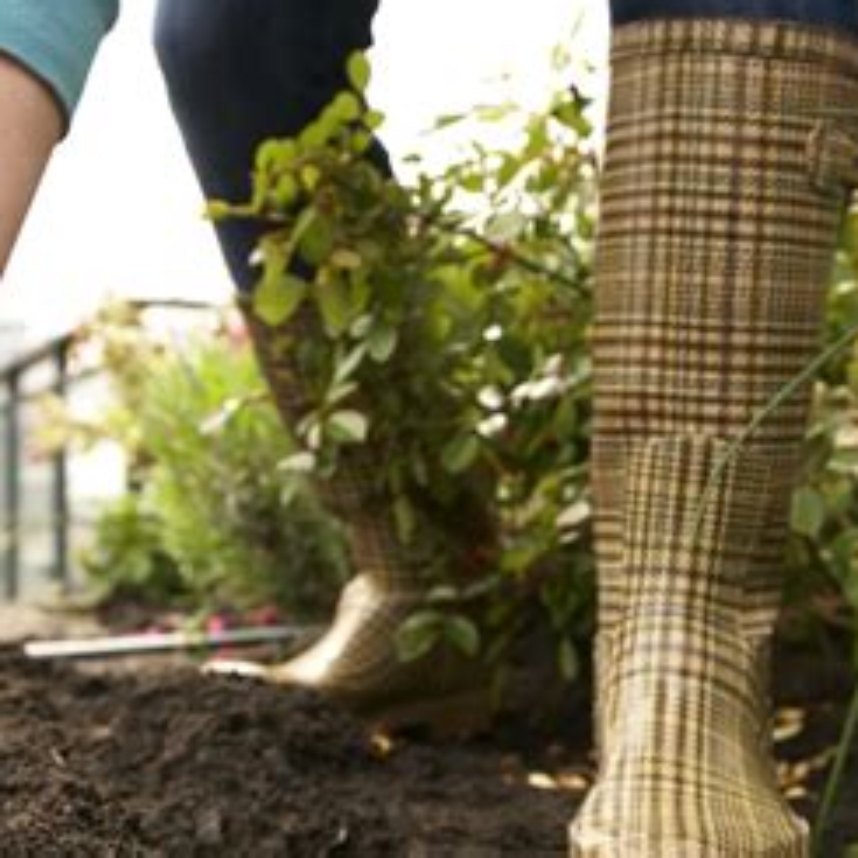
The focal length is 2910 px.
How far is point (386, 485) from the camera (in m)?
2.127
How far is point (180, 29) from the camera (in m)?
1.889
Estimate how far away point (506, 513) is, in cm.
219.4
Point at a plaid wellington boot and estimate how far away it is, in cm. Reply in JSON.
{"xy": [372, 583], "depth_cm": 213.9}
